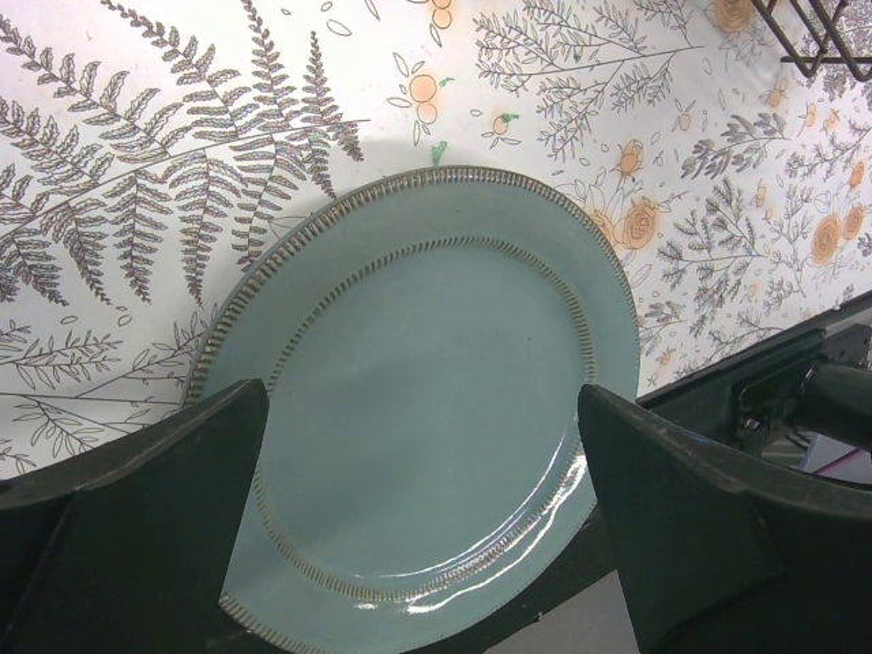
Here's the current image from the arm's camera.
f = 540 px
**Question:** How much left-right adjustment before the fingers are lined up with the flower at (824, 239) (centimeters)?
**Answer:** 31.6 centimeters to the right

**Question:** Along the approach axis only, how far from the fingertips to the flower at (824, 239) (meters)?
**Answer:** about 0.244 meters

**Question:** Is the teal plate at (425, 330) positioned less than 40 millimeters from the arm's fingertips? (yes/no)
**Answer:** no

